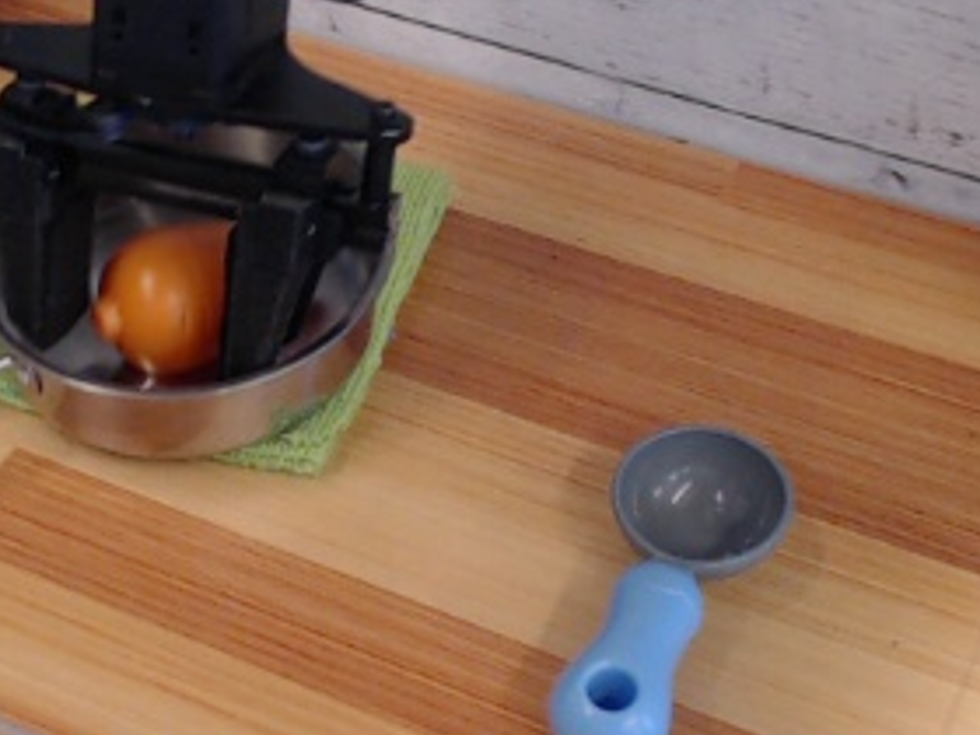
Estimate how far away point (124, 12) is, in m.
0.419
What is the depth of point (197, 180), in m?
0.441
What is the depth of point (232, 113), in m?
0.424
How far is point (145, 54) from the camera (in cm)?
42.2
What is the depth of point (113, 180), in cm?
44.8
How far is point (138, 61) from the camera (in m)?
0.423
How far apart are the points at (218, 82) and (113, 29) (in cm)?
2.3
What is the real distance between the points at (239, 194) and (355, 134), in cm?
3.1
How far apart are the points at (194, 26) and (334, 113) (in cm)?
3.3
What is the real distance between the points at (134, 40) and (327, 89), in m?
0.041
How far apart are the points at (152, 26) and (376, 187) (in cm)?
5.5
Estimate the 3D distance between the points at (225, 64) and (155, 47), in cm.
1.4
